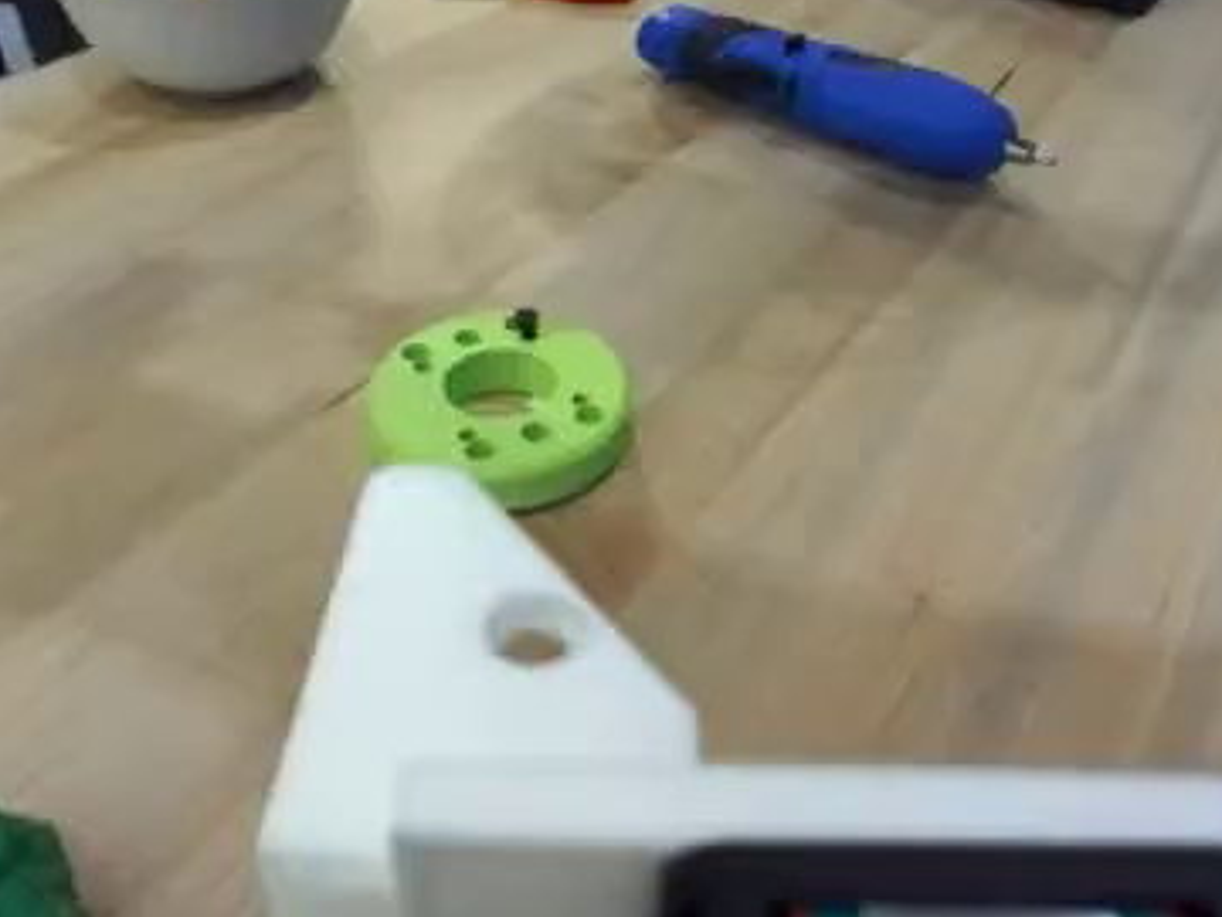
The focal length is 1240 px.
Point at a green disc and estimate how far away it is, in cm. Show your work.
Position in the image: (497, 395)
Endpoints: (383, 362), (627, 447)
Size in the image = sqrt((627 - 383)^2 + (447 - 362)^2) = 258 px
Physical size ≈ 9.0 cm
Distance from the camera = focal length * physical size / size in the image = 1240 * 9.0 / 258 = 43.3 cm
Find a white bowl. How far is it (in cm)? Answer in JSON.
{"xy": [215, 39], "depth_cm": 57.4}
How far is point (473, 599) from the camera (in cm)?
13.9
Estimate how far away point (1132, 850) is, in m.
0.103
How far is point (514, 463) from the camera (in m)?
0.388
